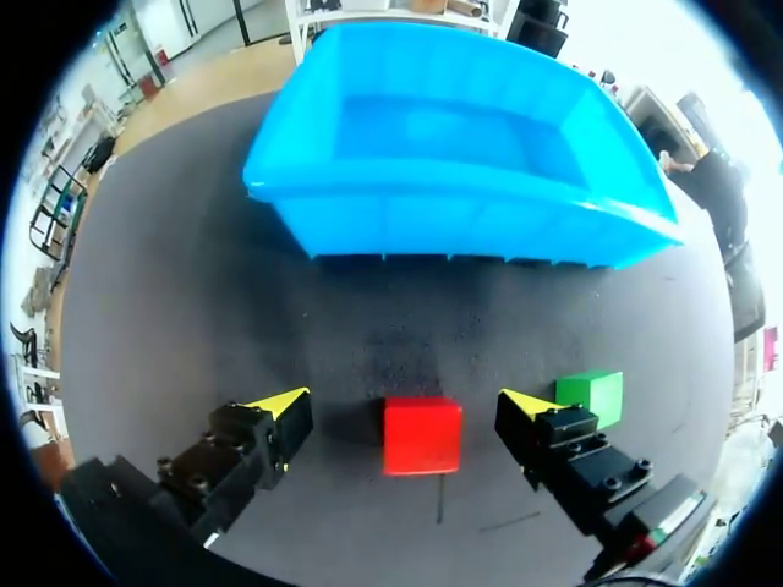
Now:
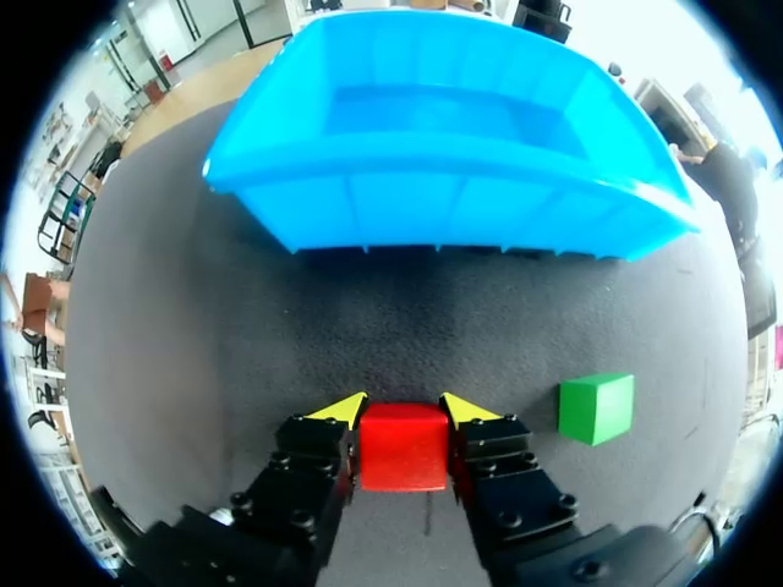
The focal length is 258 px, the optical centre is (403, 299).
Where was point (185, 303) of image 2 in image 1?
[197, 306]
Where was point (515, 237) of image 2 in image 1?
[518, 250]
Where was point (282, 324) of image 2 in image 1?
[301, 327]
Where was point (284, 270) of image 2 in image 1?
[302, 274]
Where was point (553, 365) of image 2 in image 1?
[549, 363]
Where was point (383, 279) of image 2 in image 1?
[398, 285]
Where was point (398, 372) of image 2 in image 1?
[413, 370]
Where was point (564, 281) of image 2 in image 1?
[558, 288]
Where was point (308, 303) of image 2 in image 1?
[328, 307]
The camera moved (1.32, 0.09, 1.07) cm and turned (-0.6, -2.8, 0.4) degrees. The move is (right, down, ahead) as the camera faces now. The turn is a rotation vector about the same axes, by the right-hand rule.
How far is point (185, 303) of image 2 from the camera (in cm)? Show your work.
In image 1: (197, 306)
Lens distortion: too large to triangulate
Depth ≈ 11.1 cm
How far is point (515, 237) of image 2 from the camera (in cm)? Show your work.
In image 1: (518, 250)
Lens distortion: too large to triangulate
Depth ≈ 10.9 cm
